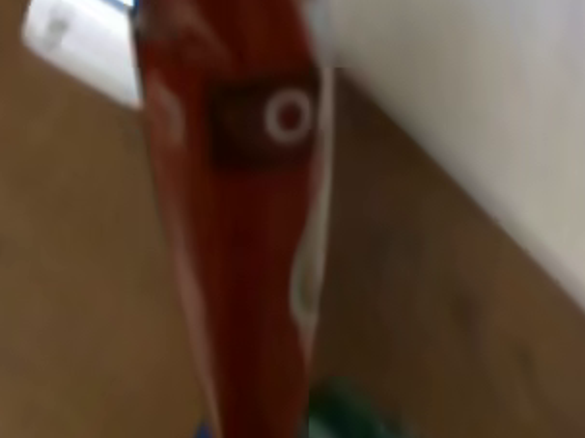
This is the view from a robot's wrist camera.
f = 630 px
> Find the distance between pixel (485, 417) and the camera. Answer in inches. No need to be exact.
Approx. 19 in
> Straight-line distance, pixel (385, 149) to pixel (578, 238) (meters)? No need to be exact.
Approx. 0.17 m
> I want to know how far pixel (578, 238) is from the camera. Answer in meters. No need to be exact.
Approx. 0.51 m
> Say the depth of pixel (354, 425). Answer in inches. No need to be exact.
Approx. 17 in
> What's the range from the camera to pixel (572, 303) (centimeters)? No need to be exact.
Approx. 55 cm
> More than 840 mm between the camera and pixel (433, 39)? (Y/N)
N
